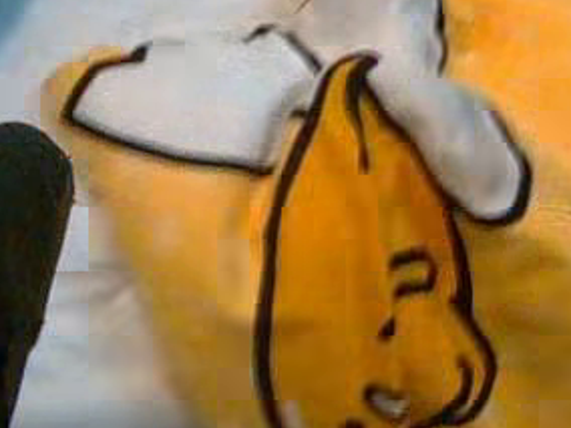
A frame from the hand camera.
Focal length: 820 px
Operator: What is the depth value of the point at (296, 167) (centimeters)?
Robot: approximately 31.4 centimeters
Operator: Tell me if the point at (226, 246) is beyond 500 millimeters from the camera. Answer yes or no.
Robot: no
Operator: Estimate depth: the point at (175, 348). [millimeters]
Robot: approximately 318 millimeters
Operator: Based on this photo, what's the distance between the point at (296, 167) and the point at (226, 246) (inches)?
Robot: approximately 1.6 inches
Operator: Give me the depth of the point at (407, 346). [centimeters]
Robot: approximately 32.8 centimeters
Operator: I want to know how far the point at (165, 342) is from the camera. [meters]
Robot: approximately 0.319 meters
